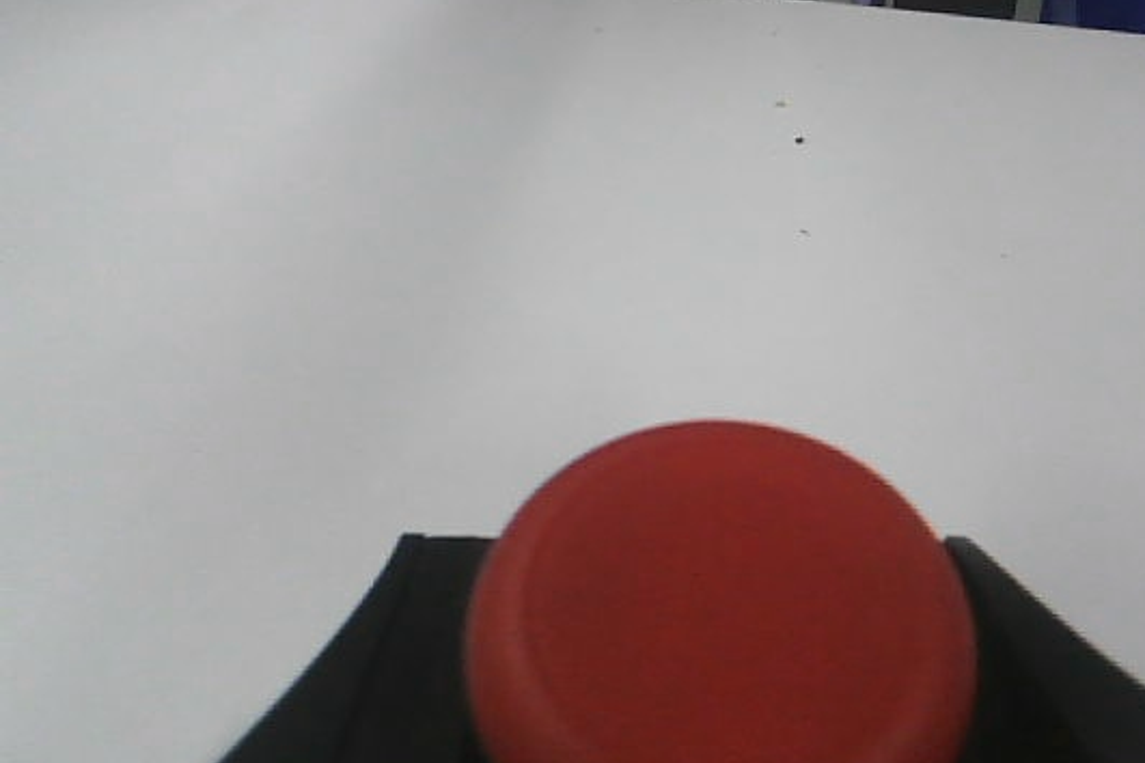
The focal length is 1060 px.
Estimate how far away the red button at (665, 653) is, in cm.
7.9
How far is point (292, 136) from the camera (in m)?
0.26
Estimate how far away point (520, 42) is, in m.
0.29
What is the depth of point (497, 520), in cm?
16.8
